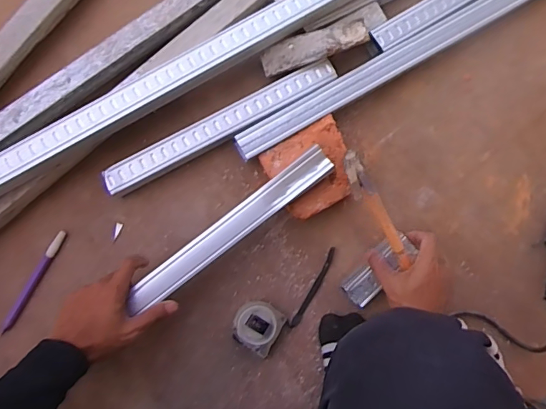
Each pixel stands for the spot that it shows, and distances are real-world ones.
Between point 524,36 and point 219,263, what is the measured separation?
574mm

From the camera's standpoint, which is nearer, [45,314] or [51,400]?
[51,400]

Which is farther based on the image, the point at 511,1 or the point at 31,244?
the point at 511,1

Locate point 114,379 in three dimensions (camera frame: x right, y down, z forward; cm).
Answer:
(-21.1, 23.3, 60.6)

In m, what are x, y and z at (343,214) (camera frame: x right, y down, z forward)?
(0.101, 0.015, 0.651)

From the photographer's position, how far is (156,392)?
0.613m

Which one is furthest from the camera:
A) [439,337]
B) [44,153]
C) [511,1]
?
[511,1]

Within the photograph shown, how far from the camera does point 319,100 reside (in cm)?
61.9

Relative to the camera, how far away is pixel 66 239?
60.9 cm

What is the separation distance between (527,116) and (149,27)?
0.569m

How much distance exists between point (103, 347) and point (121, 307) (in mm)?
45

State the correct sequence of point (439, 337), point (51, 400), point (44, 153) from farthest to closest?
point (44, 153), point (51, 400), point (439, 337)

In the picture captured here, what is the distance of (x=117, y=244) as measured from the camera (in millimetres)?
618

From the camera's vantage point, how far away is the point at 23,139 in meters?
0.547

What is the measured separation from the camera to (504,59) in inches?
27.30

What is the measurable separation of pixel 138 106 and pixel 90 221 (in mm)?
173

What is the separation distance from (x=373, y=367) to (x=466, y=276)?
0.465 m

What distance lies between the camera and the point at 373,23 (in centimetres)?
64.3

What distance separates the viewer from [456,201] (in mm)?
674

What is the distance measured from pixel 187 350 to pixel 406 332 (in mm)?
418

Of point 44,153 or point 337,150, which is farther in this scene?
point 337,150

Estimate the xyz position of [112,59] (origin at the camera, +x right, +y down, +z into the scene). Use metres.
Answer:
(-0.209, -0.189, 0.593)

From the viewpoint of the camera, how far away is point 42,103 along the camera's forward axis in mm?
581
